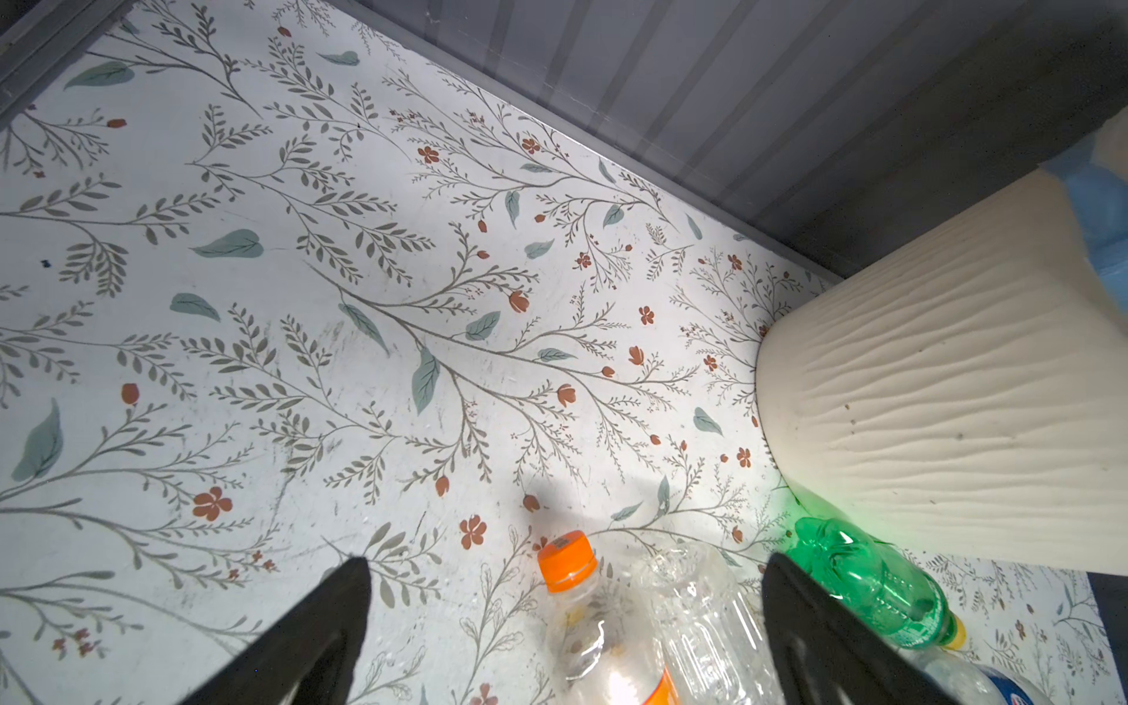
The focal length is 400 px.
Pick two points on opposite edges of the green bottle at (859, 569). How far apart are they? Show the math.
Actual size ≈ 16.0 cm
Edges: (797, 521), (958, 647)
Apparent size = √((958 - 797)² + (647 - 521)²) = 204 px
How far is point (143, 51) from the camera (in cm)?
24.2
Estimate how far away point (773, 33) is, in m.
0.320
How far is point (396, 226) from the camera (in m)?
0.275
